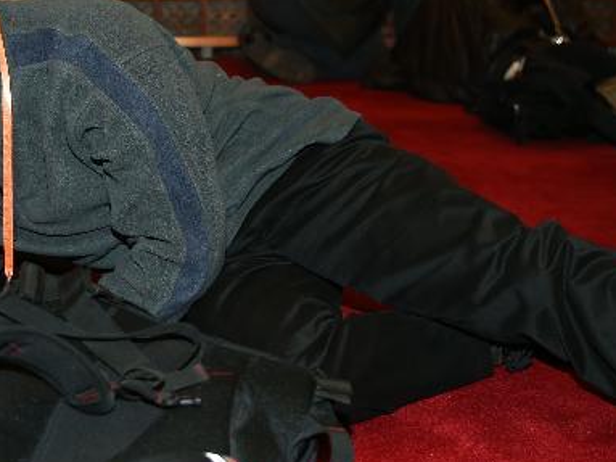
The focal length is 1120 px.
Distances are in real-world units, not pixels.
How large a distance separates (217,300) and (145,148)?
332 millimetres

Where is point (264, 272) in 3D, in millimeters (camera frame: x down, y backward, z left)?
(66, -1763, 69)

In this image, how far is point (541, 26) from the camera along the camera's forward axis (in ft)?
14.1

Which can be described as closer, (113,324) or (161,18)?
(113,324)

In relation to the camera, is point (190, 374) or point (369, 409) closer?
point (190, 374)

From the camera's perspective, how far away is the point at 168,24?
19.5ft

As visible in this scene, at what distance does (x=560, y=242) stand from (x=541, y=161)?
6.76 feet

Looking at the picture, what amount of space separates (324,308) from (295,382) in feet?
1.23

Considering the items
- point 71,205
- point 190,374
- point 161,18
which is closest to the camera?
point 190,374

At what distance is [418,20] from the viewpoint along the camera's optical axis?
4792mm

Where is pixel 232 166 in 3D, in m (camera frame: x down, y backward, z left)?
(-0.10, -1.73, 0.12)

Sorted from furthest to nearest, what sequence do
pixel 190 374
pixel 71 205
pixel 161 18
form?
1. pixel 161 18
2. pixel 71 205
3. pixel 190 374

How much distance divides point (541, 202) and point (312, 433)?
1992mm

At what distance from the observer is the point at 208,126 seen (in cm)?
170

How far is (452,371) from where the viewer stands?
6.01ft

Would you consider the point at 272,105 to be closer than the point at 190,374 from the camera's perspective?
No

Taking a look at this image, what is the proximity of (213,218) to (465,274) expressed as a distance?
0.39m

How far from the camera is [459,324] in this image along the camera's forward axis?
1685 millimetres

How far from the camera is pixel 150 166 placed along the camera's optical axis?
4.93 feet

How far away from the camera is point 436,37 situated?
4.66 m

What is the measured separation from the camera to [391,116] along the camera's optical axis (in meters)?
4.42

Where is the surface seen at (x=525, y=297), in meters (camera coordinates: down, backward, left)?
(0.10, -1.63, -0.31)

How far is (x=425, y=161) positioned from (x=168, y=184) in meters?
0.51
